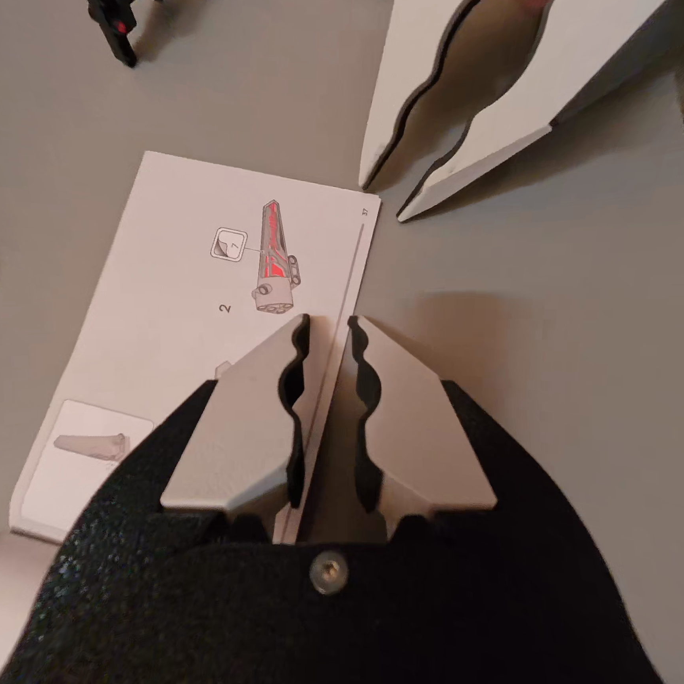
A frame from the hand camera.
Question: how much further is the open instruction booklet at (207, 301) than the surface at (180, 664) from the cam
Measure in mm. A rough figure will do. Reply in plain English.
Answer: Seen from the camera, the open instruction booklet at (207, 301) lies further off than the surface at (180, 664) by about 118 mm.

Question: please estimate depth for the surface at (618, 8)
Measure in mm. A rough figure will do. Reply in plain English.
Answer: By my estimate, the surface at (618, 8) is 98 mm from the camera.

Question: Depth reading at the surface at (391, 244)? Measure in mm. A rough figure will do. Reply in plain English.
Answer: The camera sees the surface at (391, 244) at a depth of 162 mm.

